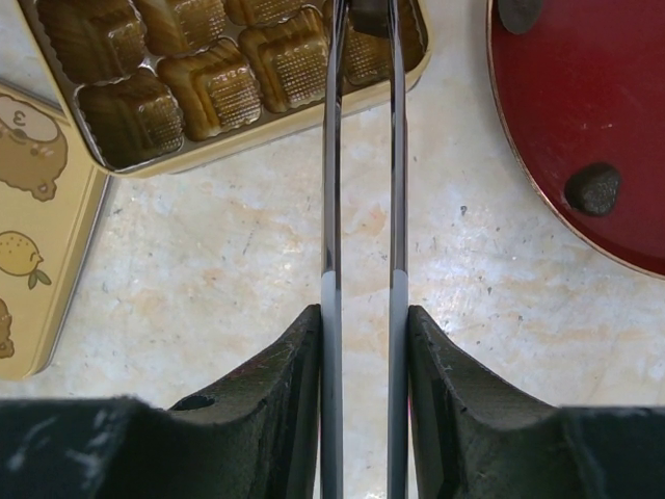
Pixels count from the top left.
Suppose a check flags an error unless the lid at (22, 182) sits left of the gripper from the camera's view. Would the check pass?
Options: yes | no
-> yes
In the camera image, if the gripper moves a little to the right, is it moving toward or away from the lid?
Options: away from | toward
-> away from
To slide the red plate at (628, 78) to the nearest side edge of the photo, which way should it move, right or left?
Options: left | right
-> right
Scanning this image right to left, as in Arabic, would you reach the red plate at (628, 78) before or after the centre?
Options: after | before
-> before
